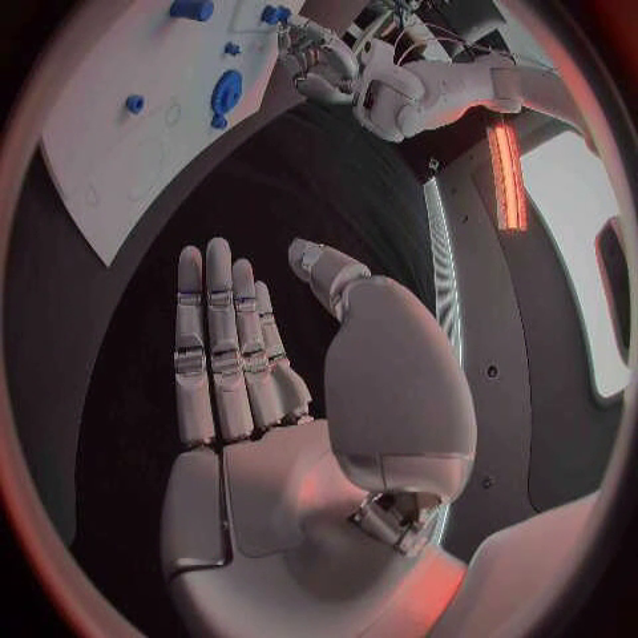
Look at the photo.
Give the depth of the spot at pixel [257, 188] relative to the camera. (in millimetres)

355

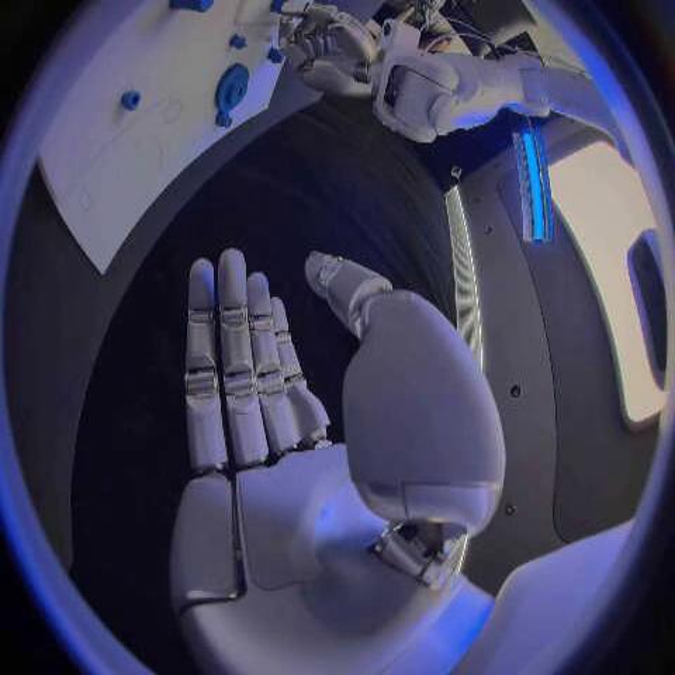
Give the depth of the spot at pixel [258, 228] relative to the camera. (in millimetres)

323

